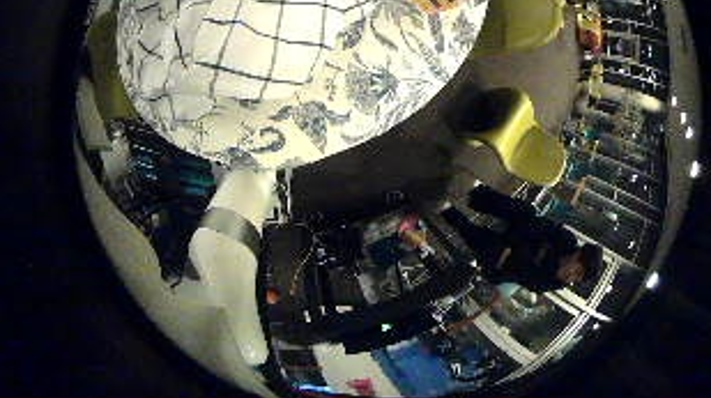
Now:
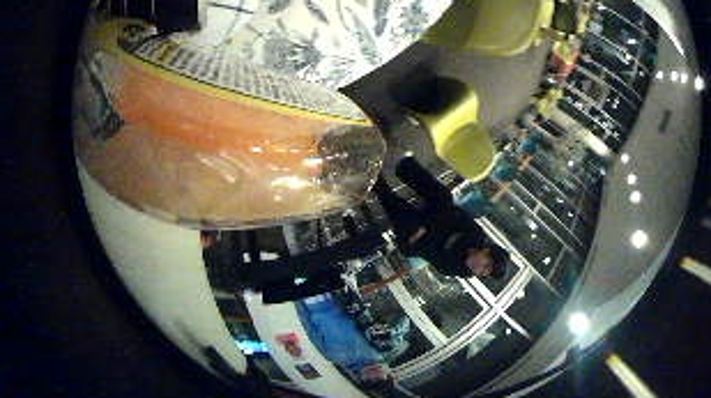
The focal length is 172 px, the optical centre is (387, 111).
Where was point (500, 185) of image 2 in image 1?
[575, 185]
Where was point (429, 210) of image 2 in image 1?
[510, 230]
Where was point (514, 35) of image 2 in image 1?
[542, 25]
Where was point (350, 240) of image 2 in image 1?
[436, 278]
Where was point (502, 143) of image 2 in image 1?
[567, 140]
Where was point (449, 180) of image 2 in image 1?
[525, 195]
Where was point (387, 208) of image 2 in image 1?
[468, 239]
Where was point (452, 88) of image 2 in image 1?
[504, 97]
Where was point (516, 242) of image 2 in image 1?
[602, 240]
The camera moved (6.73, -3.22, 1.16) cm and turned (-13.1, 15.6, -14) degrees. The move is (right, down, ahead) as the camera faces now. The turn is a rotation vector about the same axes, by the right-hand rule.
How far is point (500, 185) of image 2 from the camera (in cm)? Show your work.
In image 1: (575, 185)
Lens distortion: too large to triangulate
Depth by eye ~ 289.6 cm
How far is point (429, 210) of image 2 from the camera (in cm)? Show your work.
In image 1: (510, 230)
Lens distortion: too large to triangulate
Depth by eye ~ 120.2 cm
